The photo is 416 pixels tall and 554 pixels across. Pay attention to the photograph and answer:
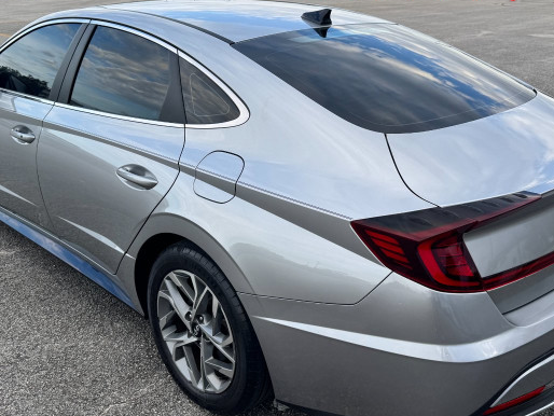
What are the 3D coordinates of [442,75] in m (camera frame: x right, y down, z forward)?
(0.73, -0.59, 2.80)

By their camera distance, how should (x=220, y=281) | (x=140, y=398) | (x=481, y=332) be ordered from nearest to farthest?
(x=481, y=332), (x=220, y=281), (x=140, y=398)

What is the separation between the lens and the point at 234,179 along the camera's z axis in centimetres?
227

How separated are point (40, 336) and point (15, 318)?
25 cm

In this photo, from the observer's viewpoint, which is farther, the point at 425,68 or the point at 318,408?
the point at 425,68

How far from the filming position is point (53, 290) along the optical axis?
363cm

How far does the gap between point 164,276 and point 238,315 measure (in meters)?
0.49

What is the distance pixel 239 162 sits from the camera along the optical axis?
2289mm

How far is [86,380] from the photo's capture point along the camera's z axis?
114 inches

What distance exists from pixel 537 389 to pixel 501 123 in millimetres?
952

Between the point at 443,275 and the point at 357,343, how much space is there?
13.6 inches

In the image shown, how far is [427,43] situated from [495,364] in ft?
6.02

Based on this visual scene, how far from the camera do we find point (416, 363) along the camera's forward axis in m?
1.92

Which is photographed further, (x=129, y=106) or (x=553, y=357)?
(x=129, y=106)

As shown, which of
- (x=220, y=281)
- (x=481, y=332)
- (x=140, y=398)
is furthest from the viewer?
(x=140, y=398)

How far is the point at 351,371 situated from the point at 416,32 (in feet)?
6.84

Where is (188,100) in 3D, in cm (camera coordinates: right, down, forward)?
(-37, -44, 261)

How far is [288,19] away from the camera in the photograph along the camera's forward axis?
9.89ft

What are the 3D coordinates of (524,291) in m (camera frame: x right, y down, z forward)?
(0.79, 0.26, 2.05)

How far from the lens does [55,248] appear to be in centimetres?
341

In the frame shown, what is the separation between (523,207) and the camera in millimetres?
1967

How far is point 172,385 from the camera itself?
286 centimetres
